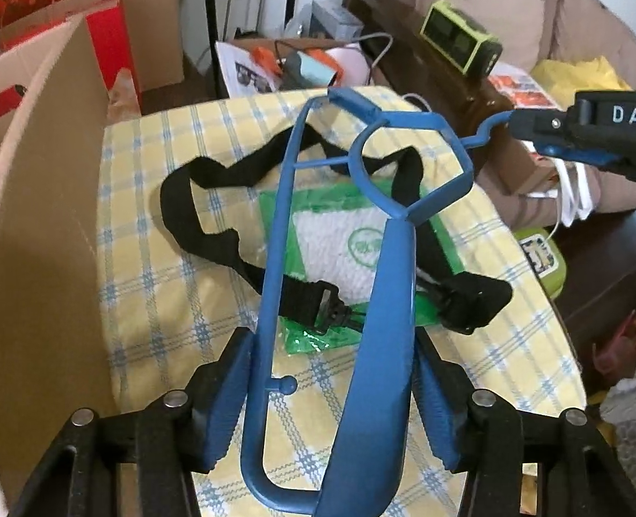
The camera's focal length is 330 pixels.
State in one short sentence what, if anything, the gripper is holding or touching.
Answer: The gripper's jaws are on either side of a blue plastic frame with a handle, and seem to be gripping it.
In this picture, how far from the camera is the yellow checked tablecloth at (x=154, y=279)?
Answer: 203 millimeters
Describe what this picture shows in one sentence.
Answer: A black gripper with blue pads is at a blue plastic frame above a table with a yellow and blue checked cloth, where a black buckled strap lies over a green and white packet, with cardboard boxes and household clutter around.
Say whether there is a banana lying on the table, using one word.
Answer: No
